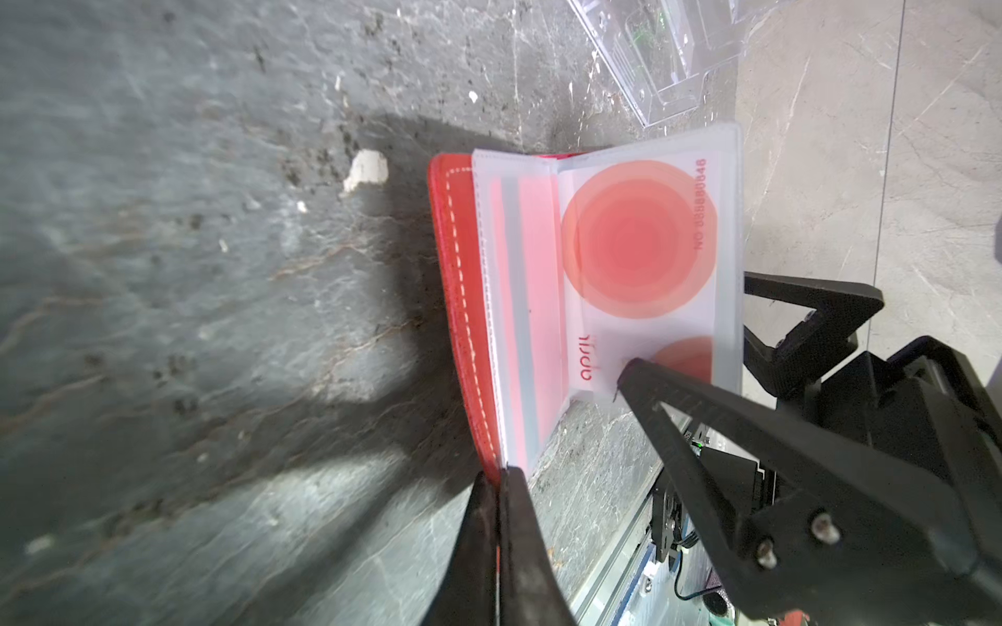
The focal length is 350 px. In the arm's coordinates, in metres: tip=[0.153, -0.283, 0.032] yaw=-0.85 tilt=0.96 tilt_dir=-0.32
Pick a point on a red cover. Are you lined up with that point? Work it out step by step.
Red cover: pixel (450, 170)
Going straight down, the gripper lands at: (440, 471)
Gap right in the image ≈ -0.018 m, after correcting for the viewing angle (in raw pixels, the point is right of the landing spot)
Gap up in the image ≈ 0.077 m
Image right, in the arm's axes = (cos(yaw), sin(yaw)) = (cos(-0.85), sin(-0.85)) = (0.660, -0.751)
Image up, in the arm's axes = (-sin(yaw), cos(yaw)) = (0.751, 0.660)
Move = gap right × image right + gap up × image up = -0.018 × (0.660, -0.751) + 0.077 × (0.751, 0.660) = (0.046, 0.064) m
Goal = tip + move = (0.153, -0.283) + (0.046, 0.064) = (0.199, -0.219) m
Distance to move = √(0.046² + 0.064²) = 0.079 m
Lined up (within 0.02 m)? 0.079 ≥ 0.02, so no
